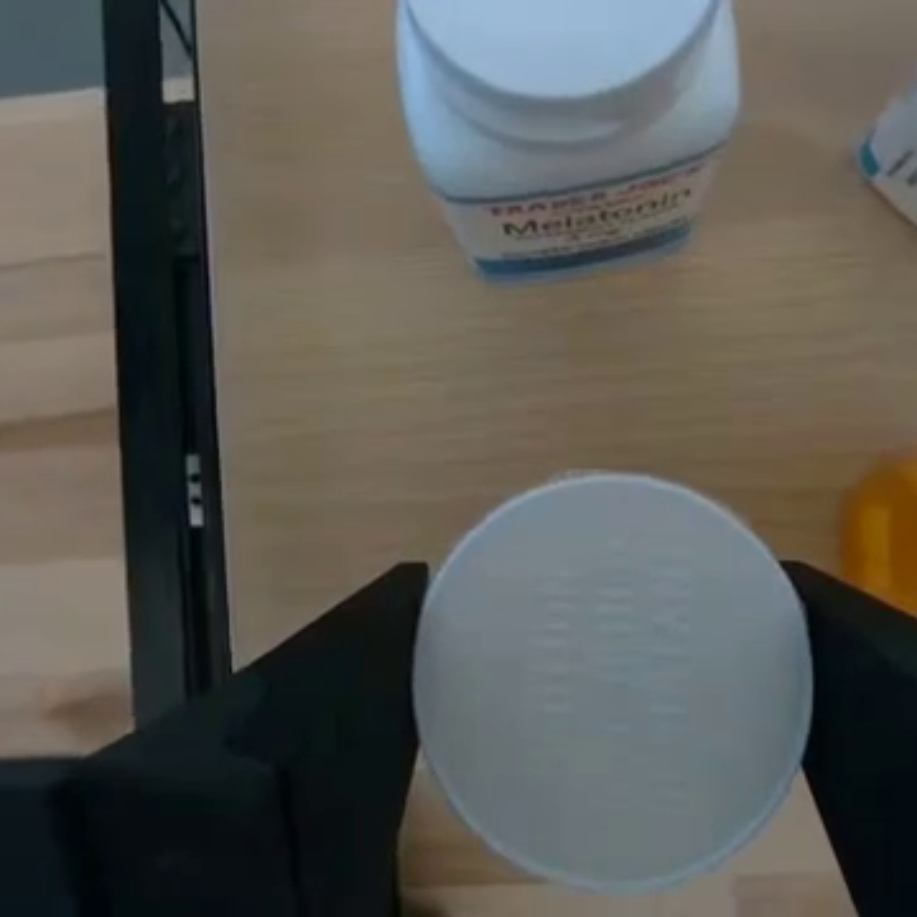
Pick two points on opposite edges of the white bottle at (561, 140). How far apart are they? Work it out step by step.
Actual span ~ 4.4 cm
Opposite edges: (411, 140), (724, 140)
Span in the image = 724 - 411 = 313 px
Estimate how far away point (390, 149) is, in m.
0.181
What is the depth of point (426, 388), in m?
0.180
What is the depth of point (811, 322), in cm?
17.3
